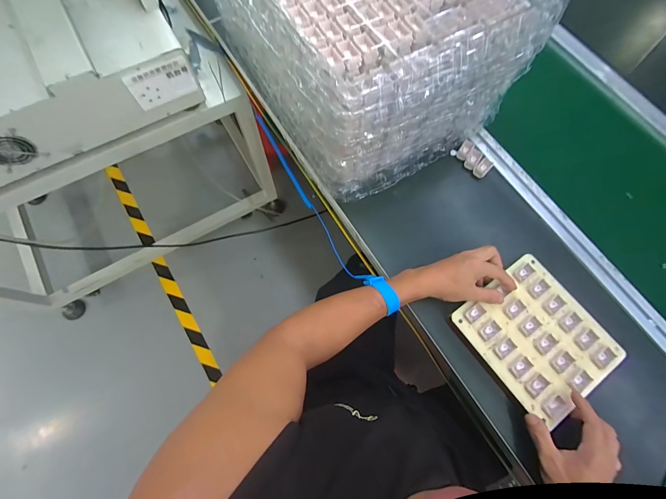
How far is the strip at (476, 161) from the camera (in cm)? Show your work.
Edges: (460, 146), (486, 174)
Actual size ~ 7.3 cm
Apparent size = sqrt((486 - 460)**2 + (174 - 146)**2) = 38 px
Focal length ~ 310 px
Depth = focal length * actual size / apparent size = 310 * 7.3 / 38 = 59.6 cm
